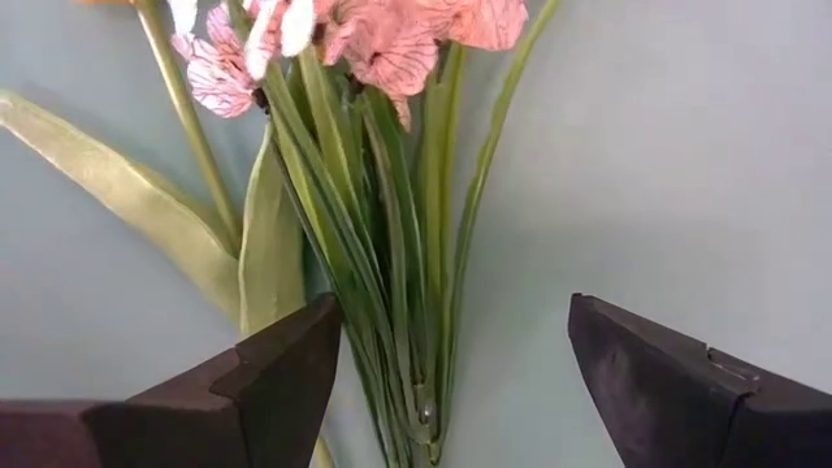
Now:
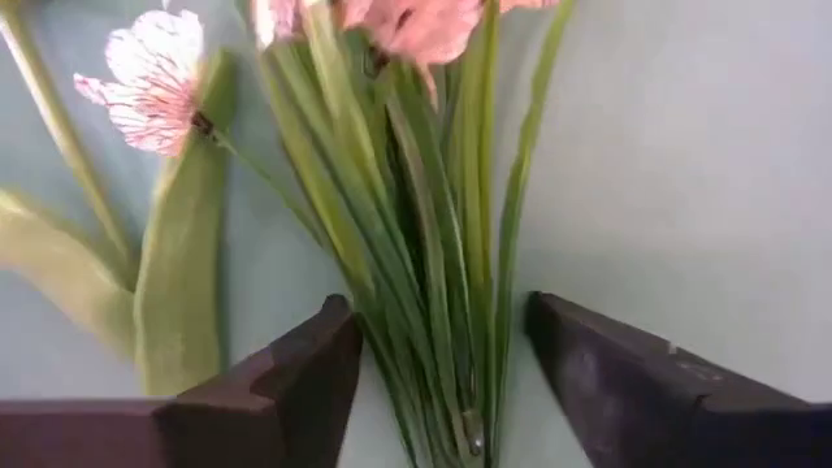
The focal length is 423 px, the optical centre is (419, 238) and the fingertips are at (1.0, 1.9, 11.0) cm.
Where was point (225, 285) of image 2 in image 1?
[309, 255]
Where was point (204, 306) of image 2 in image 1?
[293, 271]
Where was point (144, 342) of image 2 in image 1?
[246, 306]
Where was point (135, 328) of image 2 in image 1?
[240, 293]
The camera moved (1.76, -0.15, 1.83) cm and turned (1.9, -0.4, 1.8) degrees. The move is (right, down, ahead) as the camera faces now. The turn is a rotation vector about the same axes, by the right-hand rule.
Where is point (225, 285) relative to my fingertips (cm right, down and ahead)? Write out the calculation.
Same point in image 1: (309, 255)
Lens distortion: small
With the camera's turn undone = (309, 255) rotated by (-1.9, 0.4, -1.8) degrees = (313, 272)
Parallax in x = 313 - 225 = 88 px
Pixels from centre = 313 - 419 = -106 px
Depth = (focal length · move right - pixels from centre · move ahead) / parallax = (423 · 1.76 - (-106) · 1.83) / 88 = (744.48 - (-193.98)) / 88 = 938.46 / 88 = 10.7 cm
Right of the camera = (x - centre x) · depth / focal length = (225 - 419) · 10.7 / 423 = -4.9 cm
Down from the camera = (y - centre y) · depth / focal length = (285 - 238) · 10.7 / 423 = 1.2 cm
Offset = (right, down, depth) - fingertips = (-4.9, 1.2, 10.7) - (1.0, 1.9, 11.0) = (-5.9, -0.7, -0.3) cm
Is that point where the fingertips would close? no
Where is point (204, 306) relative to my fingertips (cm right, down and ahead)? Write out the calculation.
Same point in image 1: (293, 271)
Lens distortion: small
With the camera's turn undone = (293, 271) rotated by (-1.9, 0.4, -1.8) degrees = (297, 289)
Parallax in x = 297 - 204 = 93 px
Pixels from centre = 297 - 419 = -122 px
Depth = (focal length · move right - pixels from centre · move ahead) / parallax = (423 · 1.76 - (-122) · 1.83) / 93 = (744.48 - (-223.26)) / 93 = 967.74 / 93 = 10.4 cm
Right of the camera = (x - centre x) · depth / focal length = (204 - 419) · 10.4 / 423 = -5.3 cm
Down from the camera = (y - centre y) · depth / focal length = (306 - 238) · 10.4 / 423 = 1.7 cm
Offset = (right, down, depth) - fingertips = (-5.3, 1.7, 10.4) - (1.0, 1.9, 11.0) = (-6.3, -0.2, -0.6) cm
Is that point where the fingertips would close? no
